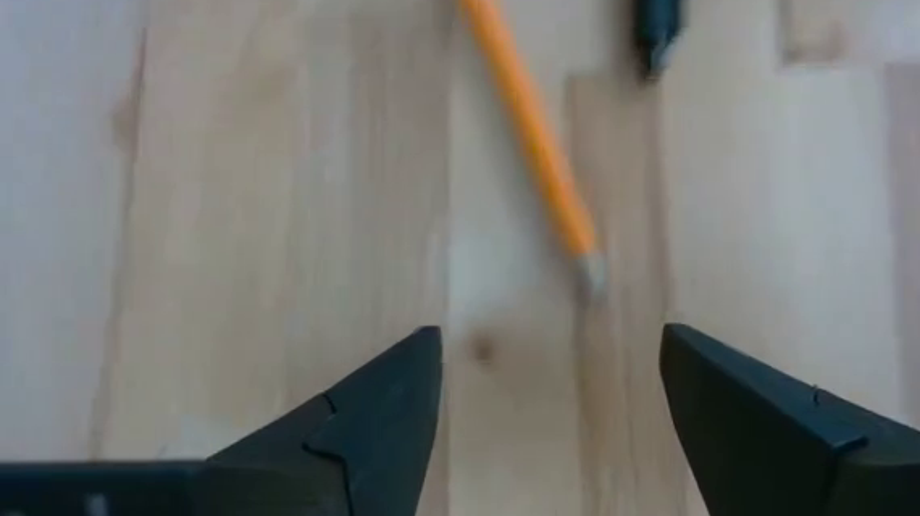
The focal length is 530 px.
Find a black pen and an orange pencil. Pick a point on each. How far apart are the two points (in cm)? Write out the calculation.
Black pen: at (657, 2), depth ≈ 13.2 cm
Orange pencil: at (551, 166), depth ≈ 13.2 cm
Difference in the image plane ≈ 5.0 cm
Depth difference = 13.2 - 13.2 = 0.0 cm
Total distance = sqrt(difference in the image plane^2 + depth difference^2) = sqrt(5.0^2 + 0.0^2) = 5.0 cm
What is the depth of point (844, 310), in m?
0.13
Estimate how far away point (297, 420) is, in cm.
6.5
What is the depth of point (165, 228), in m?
0.14
